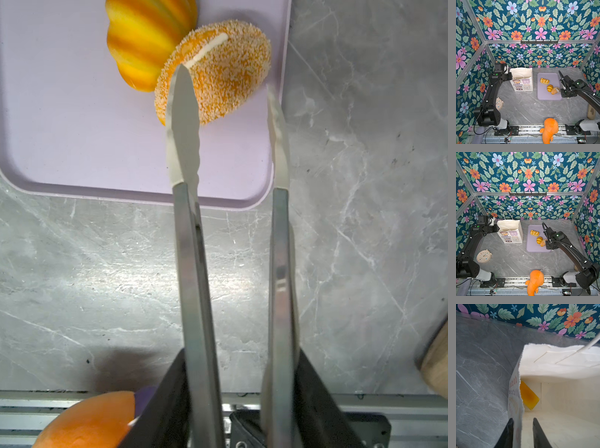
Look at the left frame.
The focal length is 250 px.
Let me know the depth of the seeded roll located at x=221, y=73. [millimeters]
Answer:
192
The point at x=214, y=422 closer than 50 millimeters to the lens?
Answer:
no
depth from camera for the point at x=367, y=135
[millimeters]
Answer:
249
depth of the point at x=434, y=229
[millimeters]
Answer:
266
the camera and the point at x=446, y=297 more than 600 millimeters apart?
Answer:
no
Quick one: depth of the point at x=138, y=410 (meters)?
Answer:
0.259
